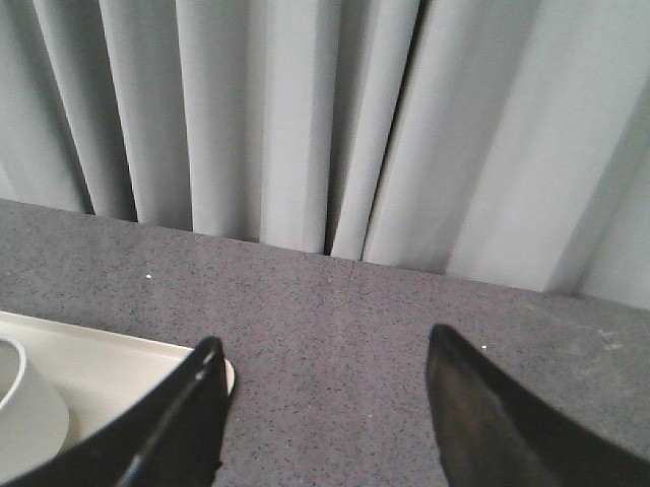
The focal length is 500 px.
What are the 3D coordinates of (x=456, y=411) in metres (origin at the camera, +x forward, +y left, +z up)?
(0.092, -0.025, -0.033)

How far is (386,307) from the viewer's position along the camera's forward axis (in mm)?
596

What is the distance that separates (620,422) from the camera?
488mm

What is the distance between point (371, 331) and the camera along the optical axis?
564 mm

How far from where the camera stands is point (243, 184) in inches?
26.53

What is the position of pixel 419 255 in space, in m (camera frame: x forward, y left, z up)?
(0.675, -0.133, -0.031)

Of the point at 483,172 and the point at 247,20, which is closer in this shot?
the point at 247,20

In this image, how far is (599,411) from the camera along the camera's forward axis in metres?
0.498

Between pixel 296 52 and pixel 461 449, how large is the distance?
19.33 inches

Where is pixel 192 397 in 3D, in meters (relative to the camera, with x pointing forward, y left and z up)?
(0.086, 0.022, -0.028)

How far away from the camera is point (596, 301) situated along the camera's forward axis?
632mm

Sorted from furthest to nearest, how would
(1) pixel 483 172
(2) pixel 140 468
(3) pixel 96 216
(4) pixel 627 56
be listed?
1. (3) pixel 96 216
2. (1) pixel 483 172
3. (4) pixel 627 56
4. (2) pixel 140 468

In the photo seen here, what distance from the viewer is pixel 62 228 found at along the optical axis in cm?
67.8

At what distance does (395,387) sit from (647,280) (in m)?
0.363

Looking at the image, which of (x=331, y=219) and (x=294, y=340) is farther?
(x=331, y=219)

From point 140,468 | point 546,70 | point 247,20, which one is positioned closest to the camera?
point 140,468

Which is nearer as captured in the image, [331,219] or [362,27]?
[362,27]

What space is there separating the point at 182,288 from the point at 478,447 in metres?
0.555

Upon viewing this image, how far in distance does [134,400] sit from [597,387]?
463mm

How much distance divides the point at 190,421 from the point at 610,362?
1.925 ft

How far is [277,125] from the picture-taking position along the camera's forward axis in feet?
1.919

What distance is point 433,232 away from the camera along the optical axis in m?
0.657

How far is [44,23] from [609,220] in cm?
69.5
